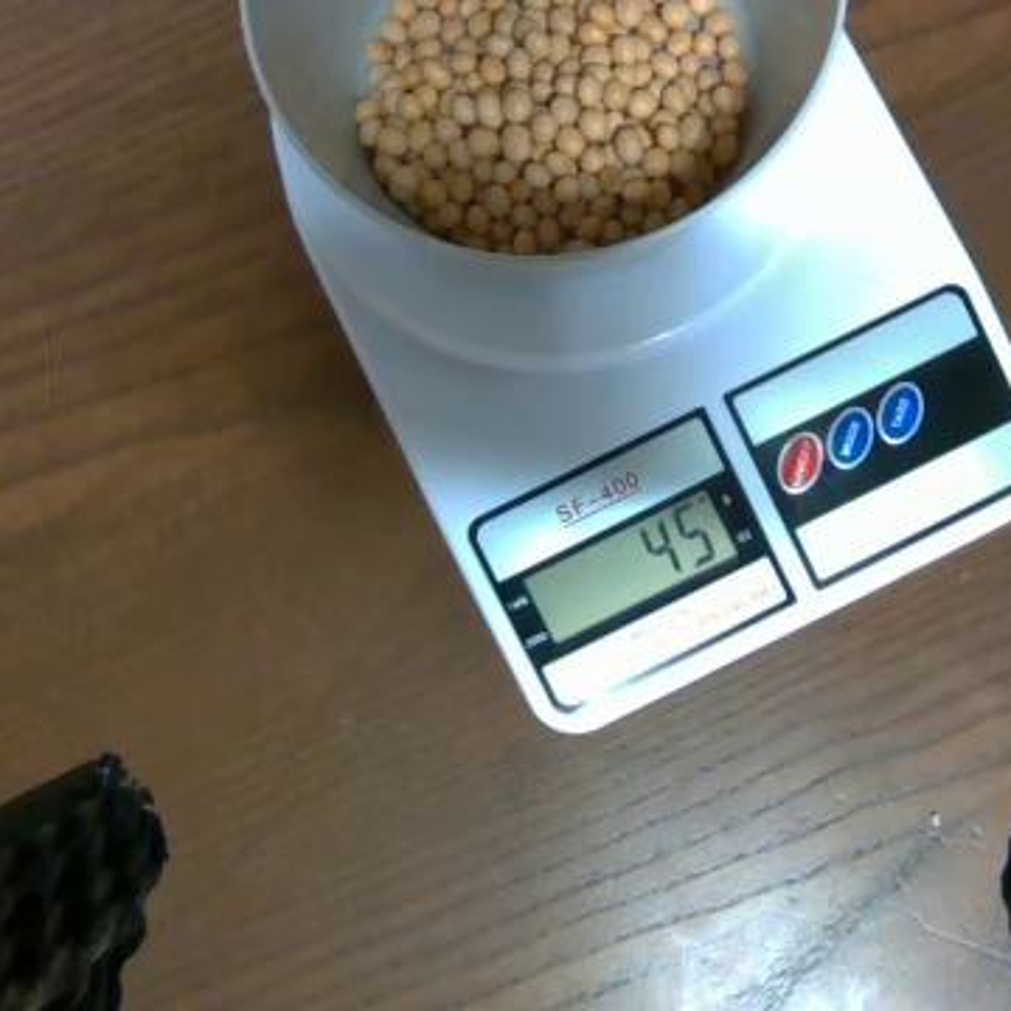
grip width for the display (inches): 0.7
